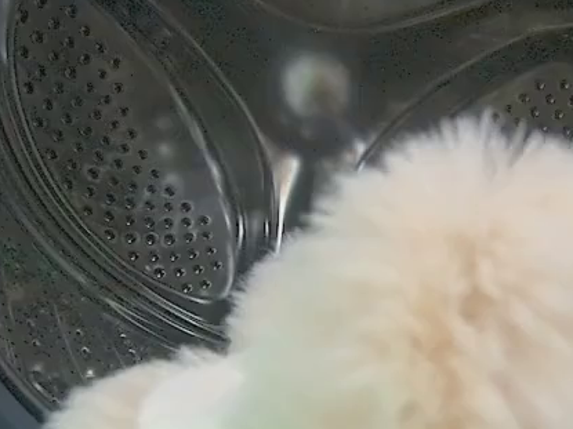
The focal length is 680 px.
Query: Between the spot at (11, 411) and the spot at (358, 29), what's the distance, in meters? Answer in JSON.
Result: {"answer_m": 0.345}
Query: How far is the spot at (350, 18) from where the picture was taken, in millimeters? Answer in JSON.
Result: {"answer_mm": 501}
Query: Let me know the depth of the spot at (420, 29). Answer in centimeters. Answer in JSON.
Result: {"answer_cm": 50.8}
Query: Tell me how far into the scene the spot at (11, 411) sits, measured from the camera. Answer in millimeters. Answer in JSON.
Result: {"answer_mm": 291}
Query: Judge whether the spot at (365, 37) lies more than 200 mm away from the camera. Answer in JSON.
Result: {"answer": true}
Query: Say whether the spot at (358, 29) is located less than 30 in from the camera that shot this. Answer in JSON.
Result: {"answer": true}
